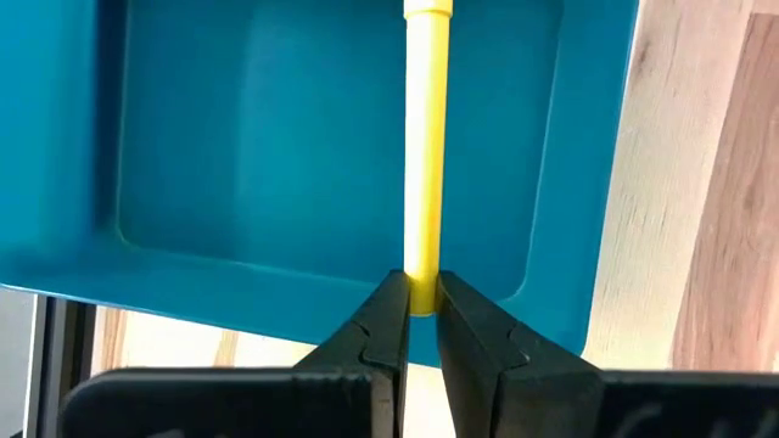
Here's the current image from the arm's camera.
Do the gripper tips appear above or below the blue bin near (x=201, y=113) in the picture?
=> below
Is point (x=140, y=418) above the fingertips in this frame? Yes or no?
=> no
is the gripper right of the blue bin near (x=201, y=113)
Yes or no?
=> yes
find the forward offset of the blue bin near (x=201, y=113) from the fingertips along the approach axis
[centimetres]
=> 13.2cm
